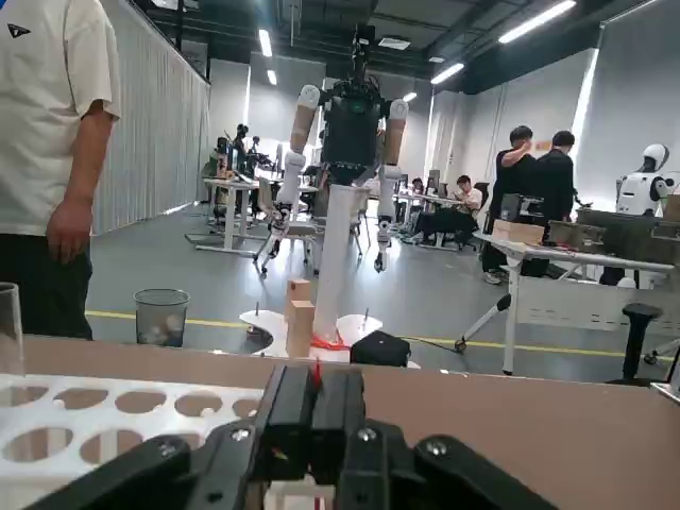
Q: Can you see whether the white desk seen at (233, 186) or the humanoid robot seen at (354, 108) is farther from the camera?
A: white desk
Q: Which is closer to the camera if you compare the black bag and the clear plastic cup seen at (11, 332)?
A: clear plastic cup
